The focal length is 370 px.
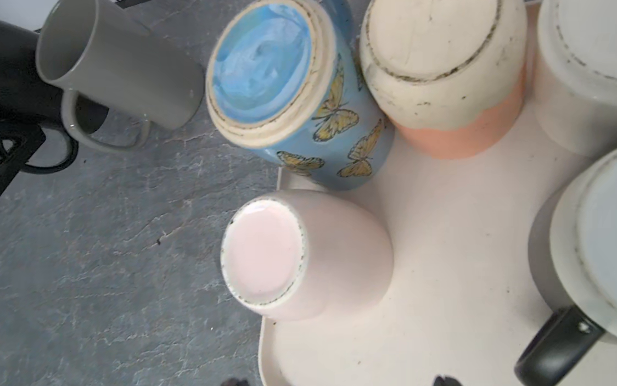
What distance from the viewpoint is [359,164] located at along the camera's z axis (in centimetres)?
24.7

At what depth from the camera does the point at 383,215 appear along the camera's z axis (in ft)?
0.87

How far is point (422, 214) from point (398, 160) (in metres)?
0.04

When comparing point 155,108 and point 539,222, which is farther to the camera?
point 155,108

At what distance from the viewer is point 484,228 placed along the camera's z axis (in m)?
0.23

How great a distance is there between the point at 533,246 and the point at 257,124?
6.97 inches

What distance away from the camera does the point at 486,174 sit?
0.773 ft

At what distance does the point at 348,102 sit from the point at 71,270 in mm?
398

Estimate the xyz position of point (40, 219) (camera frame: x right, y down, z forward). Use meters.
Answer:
(-0.333, 0.030, 0.494)

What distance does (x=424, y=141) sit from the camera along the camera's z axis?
0.730 feet

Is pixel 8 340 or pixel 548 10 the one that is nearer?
pixel 548 10

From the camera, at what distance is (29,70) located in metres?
0.35

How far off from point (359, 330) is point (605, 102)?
0.19m

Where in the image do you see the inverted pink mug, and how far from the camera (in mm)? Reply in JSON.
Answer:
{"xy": [280, 258], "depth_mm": 181}

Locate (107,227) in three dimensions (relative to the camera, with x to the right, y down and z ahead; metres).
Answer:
(-0.218, 0.034, 0.426)

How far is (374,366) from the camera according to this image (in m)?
0.25

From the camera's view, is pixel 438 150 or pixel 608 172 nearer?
pixel 608 172

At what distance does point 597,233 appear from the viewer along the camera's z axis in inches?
4.73
